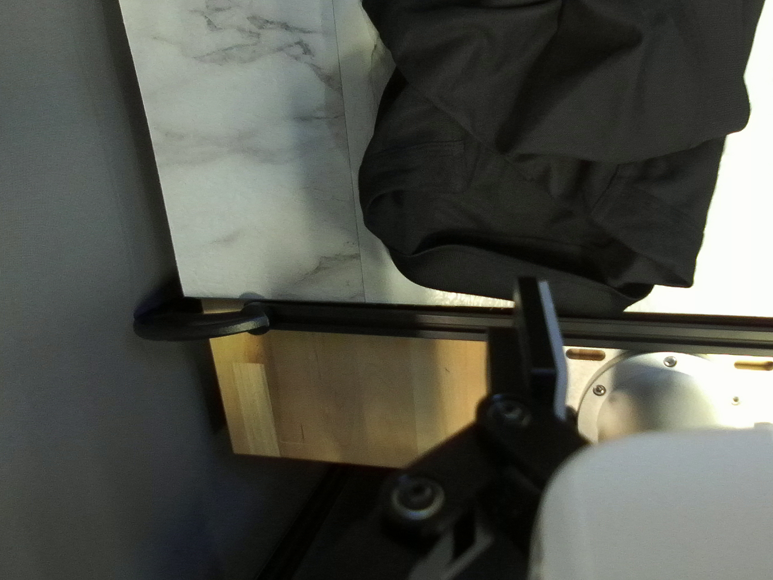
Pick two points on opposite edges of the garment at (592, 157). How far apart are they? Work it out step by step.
True size ≈ 21.4 cm
Edges: (364, 157), (720, 157)
Size in the image = 720 - 364 = 356 px
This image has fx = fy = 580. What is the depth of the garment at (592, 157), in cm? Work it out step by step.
Distance = focal length * true size / size in the image = 580 * 21.4 / 356 = 34.9 cm
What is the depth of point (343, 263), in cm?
44.7
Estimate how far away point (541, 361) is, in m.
0.11
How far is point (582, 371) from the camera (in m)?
0.45
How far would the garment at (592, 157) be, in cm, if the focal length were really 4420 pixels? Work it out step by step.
Distance = focal length * true size / size in the image = 4420 * 21.4 / 356 = 265.7 cm
